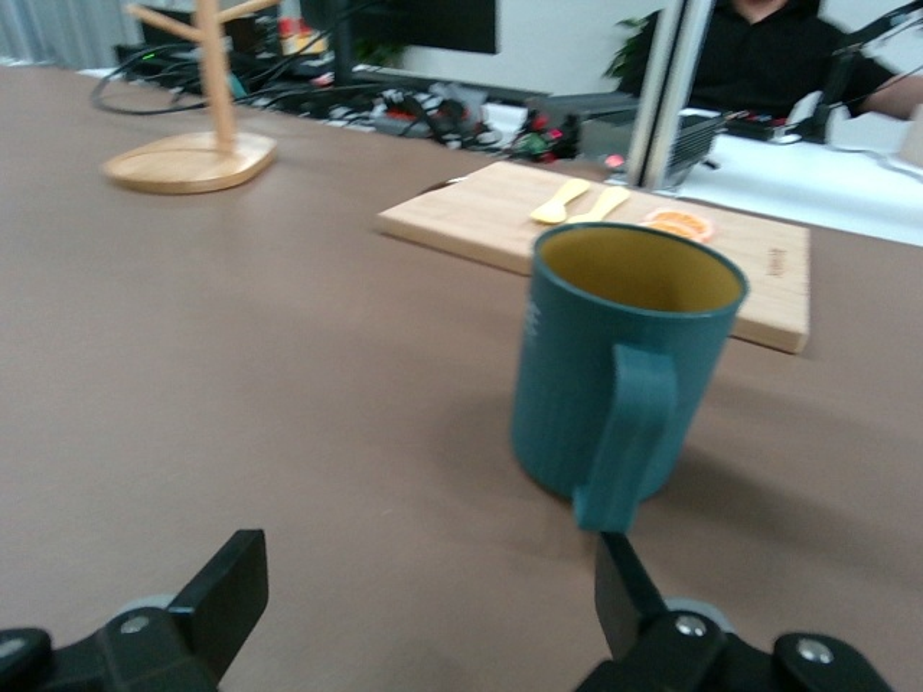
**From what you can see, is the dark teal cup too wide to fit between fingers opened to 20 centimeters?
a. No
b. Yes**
a. No

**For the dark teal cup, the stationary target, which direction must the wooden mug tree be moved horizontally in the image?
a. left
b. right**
b. right

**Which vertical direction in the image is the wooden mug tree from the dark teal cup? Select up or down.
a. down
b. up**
b. up

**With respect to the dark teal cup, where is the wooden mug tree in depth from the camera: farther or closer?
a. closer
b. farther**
b. farther

